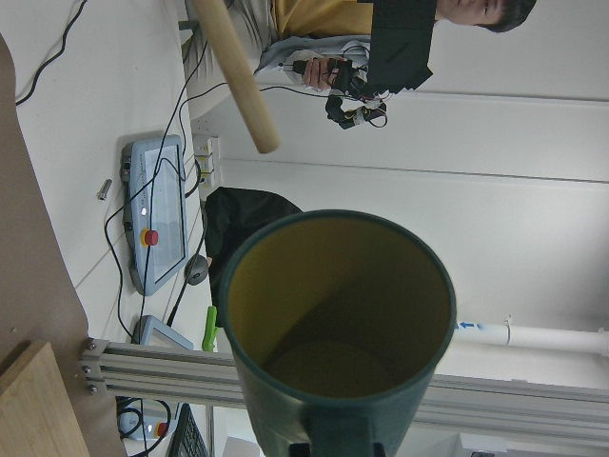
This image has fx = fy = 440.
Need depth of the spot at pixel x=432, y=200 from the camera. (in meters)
2.487
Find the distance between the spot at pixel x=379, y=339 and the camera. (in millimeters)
193
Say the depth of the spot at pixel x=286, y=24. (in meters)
1.358
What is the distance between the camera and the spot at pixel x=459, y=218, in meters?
2.517
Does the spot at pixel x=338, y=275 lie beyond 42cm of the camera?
No
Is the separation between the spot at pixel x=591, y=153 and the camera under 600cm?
Yes
